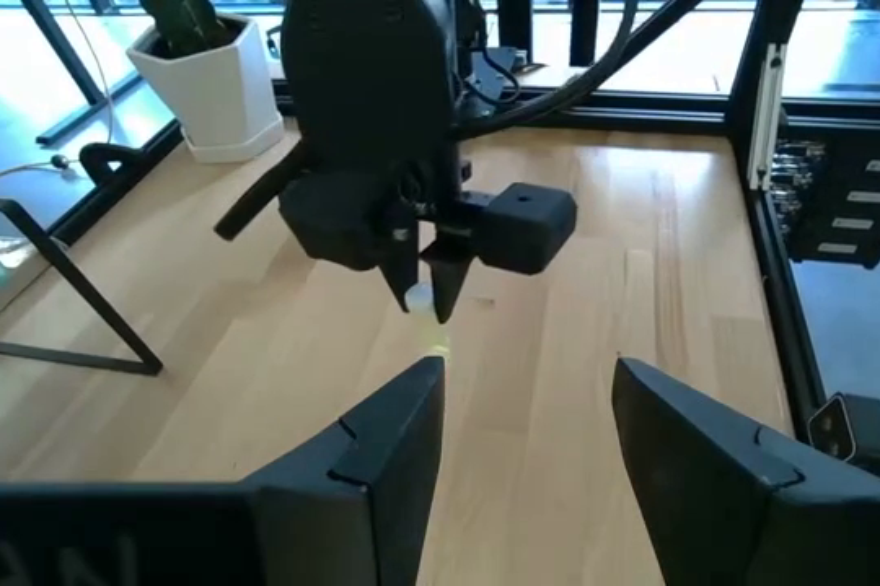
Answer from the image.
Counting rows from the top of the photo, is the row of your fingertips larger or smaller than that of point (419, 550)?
Smaller.
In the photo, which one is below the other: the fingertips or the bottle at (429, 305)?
The fingertips.
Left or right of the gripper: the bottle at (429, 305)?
Left.
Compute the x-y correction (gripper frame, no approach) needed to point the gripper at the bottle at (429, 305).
1.8 inches left; 2.8 inches down.
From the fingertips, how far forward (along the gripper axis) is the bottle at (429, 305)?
Roughly 9.4 inches.
